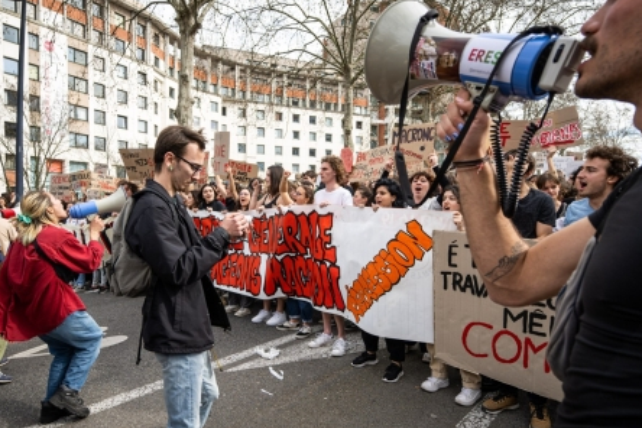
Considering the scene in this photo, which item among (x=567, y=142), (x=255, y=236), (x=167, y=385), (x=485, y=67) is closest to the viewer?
(x=485, y=67)

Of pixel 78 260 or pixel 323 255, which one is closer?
pixel 78 260

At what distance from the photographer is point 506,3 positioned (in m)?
19.1

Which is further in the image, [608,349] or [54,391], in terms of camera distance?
[54,391]

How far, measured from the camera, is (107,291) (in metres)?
9.94

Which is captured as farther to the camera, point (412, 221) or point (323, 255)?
point (323, 255)

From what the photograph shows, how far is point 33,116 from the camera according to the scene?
39609 mm

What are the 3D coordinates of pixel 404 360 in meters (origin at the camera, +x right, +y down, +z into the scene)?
(0.83, 1.47, 4.75)

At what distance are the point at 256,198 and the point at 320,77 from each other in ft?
45.1

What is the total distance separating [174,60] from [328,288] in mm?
63282

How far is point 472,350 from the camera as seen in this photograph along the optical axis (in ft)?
12.9

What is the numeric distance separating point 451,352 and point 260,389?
1687 mm

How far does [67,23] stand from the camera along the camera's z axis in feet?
147

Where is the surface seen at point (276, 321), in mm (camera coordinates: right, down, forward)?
(-585, 1445, 6441)

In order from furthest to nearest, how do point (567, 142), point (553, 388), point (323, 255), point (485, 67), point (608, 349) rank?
point (567, 142) > point (323, 255) > point (553, 388) > point (485, 67) > point (608, 349)

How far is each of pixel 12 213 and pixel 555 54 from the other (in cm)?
654

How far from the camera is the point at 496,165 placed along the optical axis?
123 centimetres

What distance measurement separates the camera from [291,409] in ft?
12.3

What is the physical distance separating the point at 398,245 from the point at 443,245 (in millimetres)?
613

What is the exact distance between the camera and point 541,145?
29.8ft

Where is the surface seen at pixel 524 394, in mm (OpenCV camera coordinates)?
(1762, 1560, 4088)

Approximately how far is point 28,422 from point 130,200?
2373 millimetres

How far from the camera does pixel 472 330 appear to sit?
395cm
